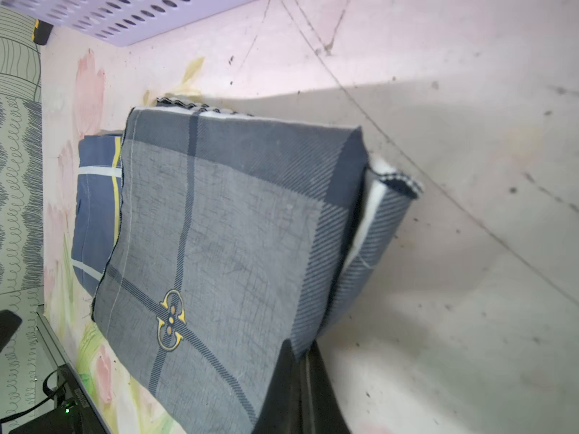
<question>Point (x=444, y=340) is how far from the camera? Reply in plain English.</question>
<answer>Looking through the camera, point (x=444, y=340) is about 9.4 cm away.</answer>
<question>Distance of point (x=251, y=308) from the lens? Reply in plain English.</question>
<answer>From the lens, point (x=251, y=308) is about 11.7 cm away.</answer>
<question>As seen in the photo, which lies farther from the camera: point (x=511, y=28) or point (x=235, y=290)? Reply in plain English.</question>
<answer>Comparing how far point (x=511, y=28) and point (x=235, y=290) are from the camera, the farther is point (x=235, y=290).</answer>
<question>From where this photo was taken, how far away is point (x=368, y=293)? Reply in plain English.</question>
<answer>The camera's distance to point (x=368, y=293) comes out to 11.1 cm.</answer>
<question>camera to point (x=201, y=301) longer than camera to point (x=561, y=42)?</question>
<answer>yes</answer>
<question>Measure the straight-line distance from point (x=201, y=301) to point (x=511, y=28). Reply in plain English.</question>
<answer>Point (x=201, y=301) and point (x=511, y=28) sit about 17.8 cm from each other.</answer>
